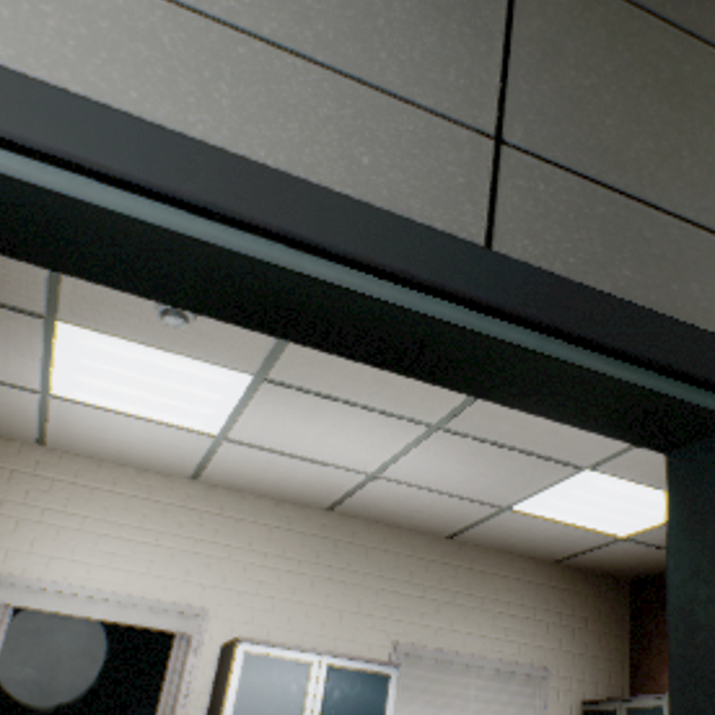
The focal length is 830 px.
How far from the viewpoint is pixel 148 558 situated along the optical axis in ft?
18.9

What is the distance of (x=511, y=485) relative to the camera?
5249mm

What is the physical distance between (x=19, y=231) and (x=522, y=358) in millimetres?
705

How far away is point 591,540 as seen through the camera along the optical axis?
605 cm

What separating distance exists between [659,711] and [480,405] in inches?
111

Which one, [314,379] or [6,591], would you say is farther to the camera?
[6,591]

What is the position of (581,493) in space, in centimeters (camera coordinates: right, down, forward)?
(147, 89, 520)

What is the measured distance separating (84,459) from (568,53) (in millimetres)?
5084

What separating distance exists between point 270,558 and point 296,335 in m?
5.01

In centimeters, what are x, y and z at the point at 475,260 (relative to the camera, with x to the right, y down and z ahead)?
(18, -14, 120)

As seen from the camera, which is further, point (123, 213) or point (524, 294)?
point (524, 294)

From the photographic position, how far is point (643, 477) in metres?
4.81

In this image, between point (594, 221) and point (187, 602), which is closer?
point (594, 221)

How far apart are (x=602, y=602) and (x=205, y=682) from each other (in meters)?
3.30

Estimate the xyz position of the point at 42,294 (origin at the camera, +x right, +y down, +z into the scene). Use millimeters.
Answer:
(-1370, -272, 3920)

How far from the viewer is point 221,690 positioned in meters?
5.24

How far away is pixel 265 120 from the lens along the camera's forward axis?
1.20 m

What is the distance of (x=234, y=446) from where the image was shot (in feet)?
17.5

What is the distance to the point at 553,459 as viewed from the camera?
4800mm

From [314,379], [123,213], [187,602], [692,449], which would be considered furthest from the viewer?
[187,602]

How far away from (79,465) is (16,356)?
4.93ft

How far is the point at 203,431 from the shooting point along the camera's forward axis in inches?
203

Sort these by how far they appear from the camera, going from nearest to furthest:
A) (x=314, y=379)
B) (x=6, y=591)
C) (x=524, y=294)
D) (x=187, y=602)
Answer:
(x=524, y=294)
(x=314, y=379)
(x=6, y=591)
(x=187, y=602)
